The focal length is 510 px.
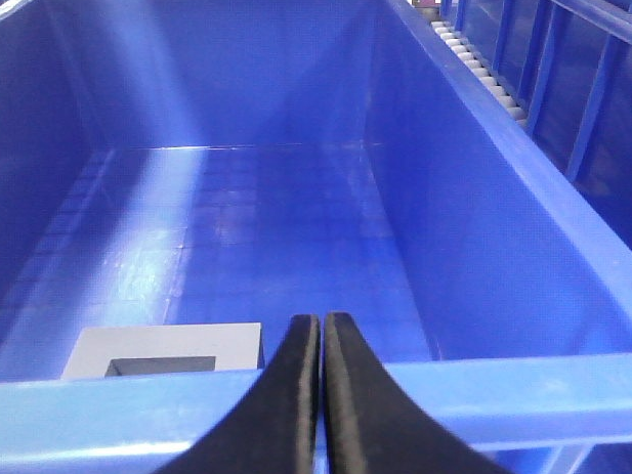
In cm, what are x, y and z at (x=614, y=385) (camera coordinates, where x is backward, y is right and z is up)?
(-13.2, 7.6, -3.8)

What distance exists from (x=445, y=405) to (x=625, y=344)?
0.221 feet

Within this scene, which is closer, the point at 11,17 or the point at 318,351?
the point at 318,351

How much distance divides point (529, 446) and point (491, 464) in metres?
0.083

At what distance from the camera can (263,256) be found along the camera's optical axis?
0.426 metres

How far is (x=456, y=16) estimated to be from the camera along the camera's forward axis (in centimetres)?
87.3

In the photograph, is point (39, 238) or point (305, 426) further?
point (39, 238)

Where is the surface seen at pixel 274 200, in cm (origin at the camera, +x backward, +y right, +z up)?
(-49.2, -4.1, 3.6)

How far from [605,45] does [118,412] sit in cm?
46.7

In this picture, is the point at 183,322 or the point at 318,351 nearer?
the point at 318,351

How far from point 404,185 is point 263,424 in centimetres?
34.5

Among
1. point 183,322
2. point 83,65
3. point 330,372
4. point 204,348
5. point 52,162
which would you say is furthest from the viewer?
point 83,65

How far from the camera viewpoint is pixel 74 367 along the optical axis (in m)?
0.243

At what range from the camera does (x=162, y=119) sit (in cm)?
55.1

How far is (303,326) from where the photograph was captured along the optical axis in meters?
0.109

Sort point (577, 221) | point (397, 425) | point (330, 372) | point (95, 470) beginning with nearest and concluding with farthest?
point (397, 425) < point (330, 372) < point (95, 470) < point (577, 221)

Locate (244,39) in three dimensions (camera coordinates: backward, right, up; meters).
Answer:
(-0.503, -0.071, 0.197)

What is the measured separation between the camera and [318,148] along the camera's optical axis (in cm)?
56.9

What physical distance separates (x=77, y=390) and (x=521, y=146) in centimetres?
20.2

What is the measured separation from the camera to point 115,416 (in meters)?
0.124

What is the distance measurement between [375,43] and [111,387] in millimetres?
447

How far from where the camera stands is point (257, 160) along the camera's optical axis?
55.2cm

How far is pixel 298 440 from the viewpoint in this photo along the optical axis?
6.9 cm
